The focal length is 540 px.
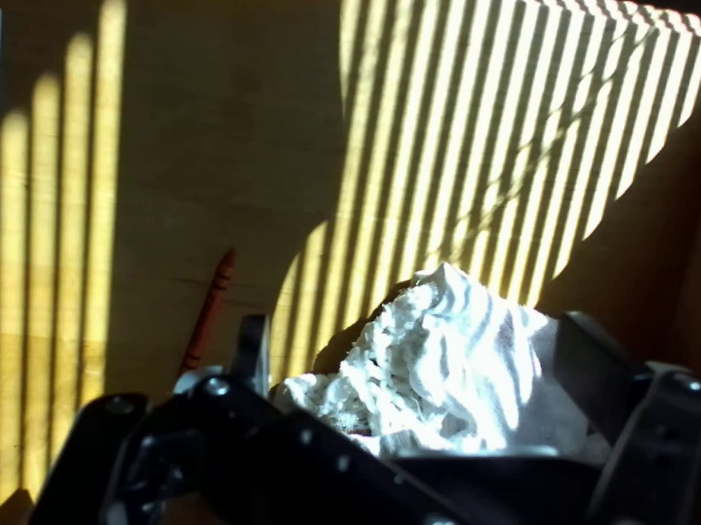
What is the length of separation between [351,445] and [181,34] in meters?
0.262

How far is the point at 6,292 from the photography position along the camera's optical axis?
0.289 meters

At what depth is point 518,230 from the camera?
0.348 meters

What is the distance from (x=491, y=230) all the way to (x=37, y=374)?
11.29 inches

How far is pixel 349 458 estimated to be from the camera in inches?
3.41

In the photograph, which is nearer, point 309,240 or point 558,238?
point 309,240

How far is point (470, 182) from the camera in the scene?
0.334 m

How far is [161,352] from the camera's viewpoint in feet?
1.030

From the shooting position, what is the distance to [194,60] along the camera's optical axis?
0.287 metres

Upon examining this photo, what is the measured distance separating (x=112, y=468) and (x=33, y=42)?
0.869ft

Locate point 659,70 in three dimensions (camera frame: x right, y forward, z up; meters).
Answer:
(0.190, 0.346, 0.119)

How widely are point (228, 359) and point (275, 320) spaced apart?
0.122 feet

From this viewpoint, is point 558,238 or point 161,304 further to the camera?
point 558,238

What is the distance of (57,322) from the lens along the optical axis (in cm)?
29.8

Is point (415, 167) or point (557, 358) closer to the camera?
point (557, 358)

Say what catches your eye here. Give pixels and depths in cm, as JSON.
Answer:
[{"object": "reddish crayon", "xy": [207, 313], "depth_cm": 31.0}, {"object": "crumpled white cloth", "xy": [458, 357], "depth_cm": 30.4}]

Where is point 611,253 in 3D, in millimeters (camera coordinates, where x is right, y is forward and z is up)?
(171, 366, 6)

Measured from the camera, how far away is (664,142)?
35.7cm
